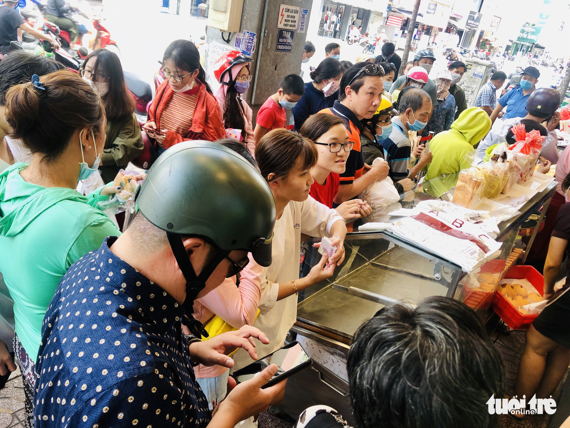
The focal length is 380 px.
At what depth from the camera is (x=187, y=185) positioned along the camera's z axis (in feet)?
3.06

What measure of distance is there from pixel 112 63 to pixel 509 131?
4.42 m

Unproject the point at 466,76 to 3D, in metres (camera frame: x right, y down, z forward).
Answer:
(5.90, -4.46, 12.33)

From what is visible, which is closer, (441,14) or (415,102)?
(415,102)

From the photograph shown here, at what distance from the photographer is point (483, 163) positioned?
3.38 metres

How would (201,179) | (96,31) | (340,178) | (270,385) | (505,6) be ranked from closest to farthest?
(201,179) < (270,385) < (340,178) < (96,31) < (505,6)

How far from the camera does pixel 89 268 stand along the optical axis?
983mm

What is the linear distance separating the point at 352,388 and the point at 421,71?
607 cm

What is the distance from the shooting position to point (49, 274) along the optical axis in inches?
53.2

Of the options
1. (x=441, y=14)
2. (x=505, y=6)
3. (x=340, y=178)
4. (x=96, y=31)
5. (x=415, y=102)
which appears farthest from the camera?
(x=505, y=6)

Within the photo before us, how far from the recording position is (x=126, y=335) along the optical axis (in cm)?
86

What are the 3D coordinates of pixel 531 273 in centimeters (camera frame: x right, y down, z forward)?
(231, 55, 354)

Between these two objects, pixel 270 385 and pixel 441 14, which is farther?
pixel 441 14

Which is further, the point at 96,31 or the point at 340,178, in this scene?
the point at 96,31

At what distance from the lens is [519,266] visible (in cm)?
358

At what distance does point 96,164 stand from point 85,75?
179 cm

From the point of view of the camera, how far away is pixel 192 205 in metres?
0.92

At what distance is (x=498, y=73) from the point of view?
9.05 meters

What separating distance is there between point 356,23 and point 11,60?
52.1ft

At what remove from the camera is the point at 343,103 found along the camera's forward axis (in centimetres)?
322

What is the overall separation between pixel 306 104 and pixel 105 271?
454cm

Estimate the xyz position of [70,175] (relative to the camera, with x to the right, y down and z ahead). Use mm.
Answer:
(-893, -162, 1577)

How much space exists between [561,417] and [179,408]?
2.67m
